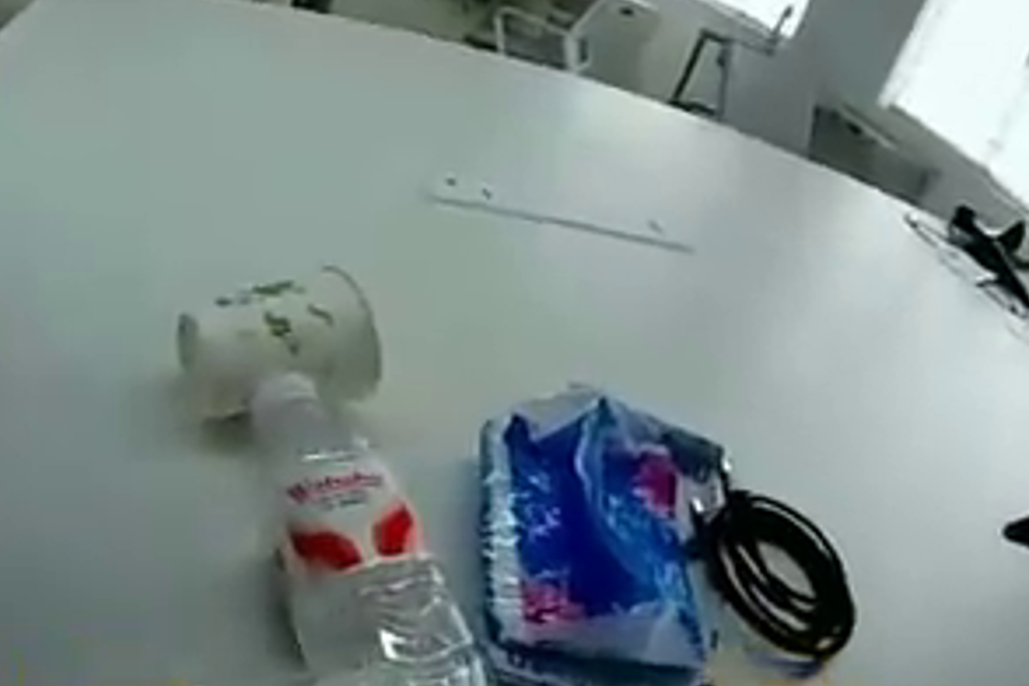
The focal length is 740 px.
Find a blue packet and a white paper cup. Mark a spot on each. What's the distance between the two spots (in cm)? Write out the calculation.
Blue packet: pixel (589, 474), depth: about 34.3 cm
White paper cup: pixel (309, 323), depth: about 33.1 cm
Gap across the image: about 14.7 cm
Depth gap = 34.3 - 33.1 = 1.2 cm
Straight-line distance = sqrt(gap across the image^2 + depth gap^2) = sqrt(14.7^2 + 1.2^2) = 14.7 cm
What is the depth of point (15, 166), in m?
0.455
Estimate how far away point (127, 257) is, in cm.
41.7
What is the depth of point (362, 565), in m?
0.246
